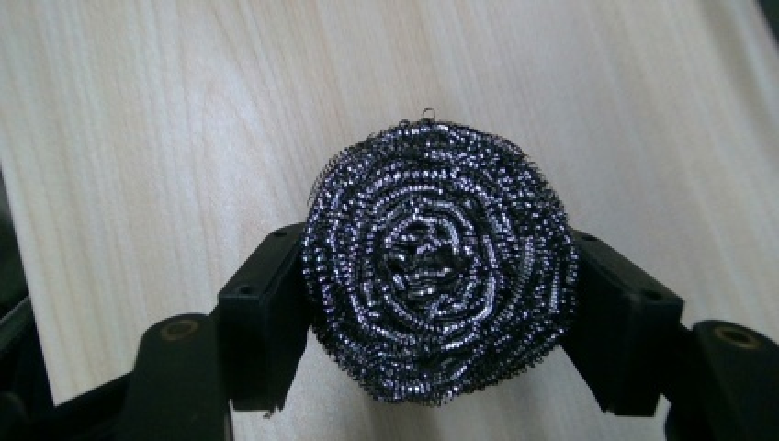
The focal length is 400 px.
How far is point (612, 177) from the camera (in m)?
0.119
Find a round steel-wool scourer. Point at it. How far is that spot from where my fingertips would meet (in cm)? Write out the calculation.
Where the fingertips would meet: at (420, 243), depth ≈ 11.2 cm
Round steel-wool scourer: at (440, 250), depth ≈ 6.3 cm
Ahead = object depth − fingertip depth = 6.3 − 11.2 = -4.9 cm
Right of the fingertips ≈ -0.1 cm
Down from the fingertips ≈ -0.2 cm
Straight-line distance = √(ahead² + right² + down²) = √((-4.9)² + (-0.1)² + (-0.2)²) = 4.9 cm
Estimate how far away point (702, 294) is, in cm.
11.6
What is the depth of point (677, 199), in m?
0.118
